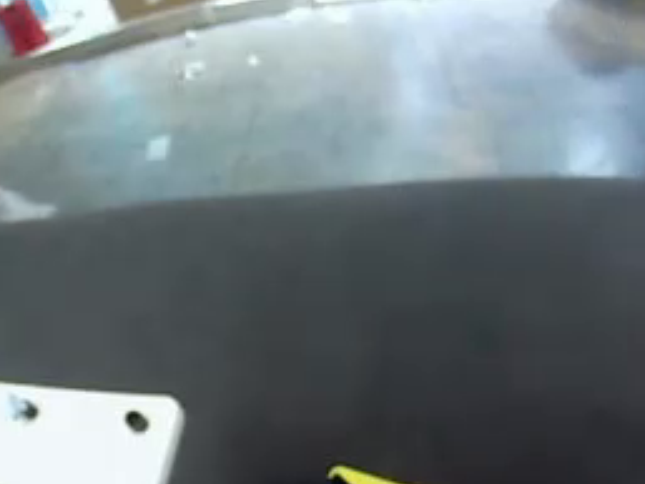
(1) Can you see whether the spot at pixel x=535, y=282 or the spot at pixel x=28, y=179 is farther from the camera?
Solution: The spot at pixel x=28, y=179.
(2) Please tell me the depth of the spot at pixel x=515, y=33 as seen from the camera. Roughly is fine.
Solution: 207 centimeters.
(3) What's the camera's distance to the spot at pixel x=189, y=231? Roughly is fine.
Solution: 40 centimeters.
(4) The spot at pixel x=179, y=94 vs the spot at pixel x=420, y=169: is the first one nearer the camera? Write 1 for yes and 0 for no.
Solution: 0
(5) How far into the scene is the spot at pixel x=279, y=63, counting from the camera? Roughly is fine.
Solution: 220 centimeters.
